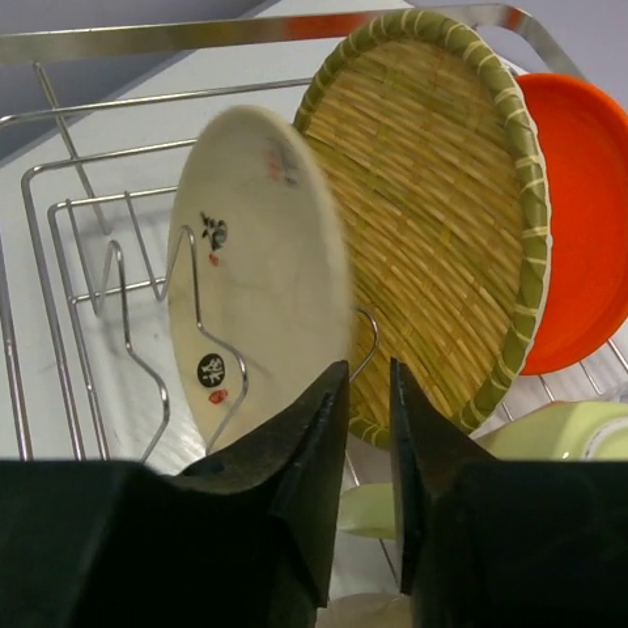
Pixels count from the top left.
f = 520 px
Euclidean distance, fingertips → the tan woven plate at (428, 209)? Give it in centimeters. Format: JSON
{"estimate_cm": 8.1}
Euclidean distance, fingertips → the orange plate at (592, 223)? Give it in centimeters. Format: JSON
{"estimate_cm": 14.9}
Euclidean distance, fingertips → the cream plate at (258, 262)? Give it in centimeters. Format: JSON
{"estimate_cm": 6.4}
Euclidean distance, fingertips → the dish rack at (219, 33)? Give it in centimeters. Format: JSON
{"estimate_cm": 20.0}
